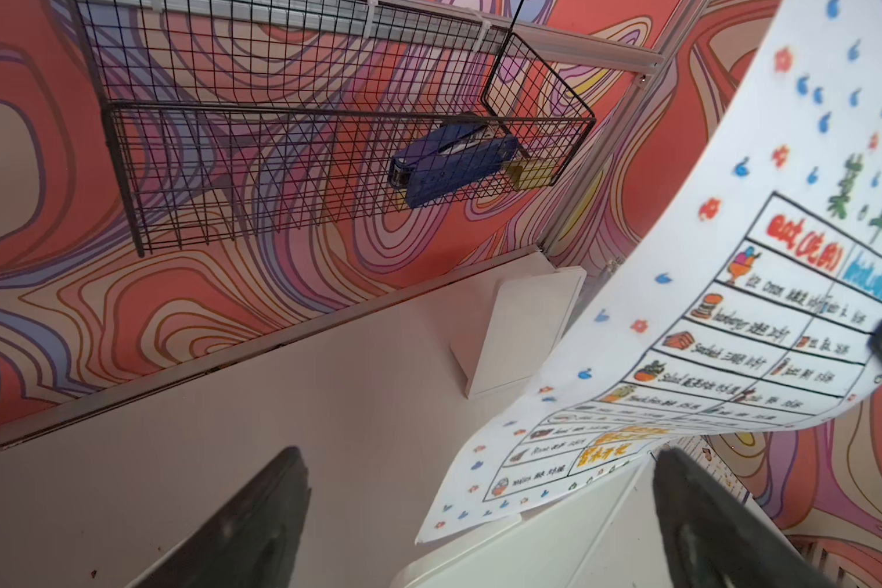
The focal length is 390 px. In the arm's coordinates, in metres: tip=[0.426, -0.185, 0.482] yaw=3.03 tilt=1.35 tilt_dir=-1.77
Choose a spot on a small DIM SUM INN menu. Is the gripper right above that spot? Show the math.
Small DIM SUM INN menu: at (832, 221)
Where the gripper would land: below the image
Error right in the image ≈ 0.107 m
Error up in the image ≈ 0.067 m
Image right, in the arm's axes = (cos(yaw), sin(yaw)) = (cos(3.03), sin(3.03)) = (-0.994, 0.111)
Image up, in the arm's axes = (-sin(yaw), cos(yaw)) = (-0.111, -0.994)
Move = error right × image right + error up × image up = 0.107 × (-0.994, 0.111) + 0.067 × (-0.111, -0.994) = (-0.114, -0.055) m
Target = tip + move = (0.426, -0.185) + (-0.114, -0.055) = (0.312, -0.240) m
Length of the move = √((-0.114)² + (-0.055)²) = 0.127 m
Lined up (within 0.02 m)? 0.127 ≥ 0.02, so no
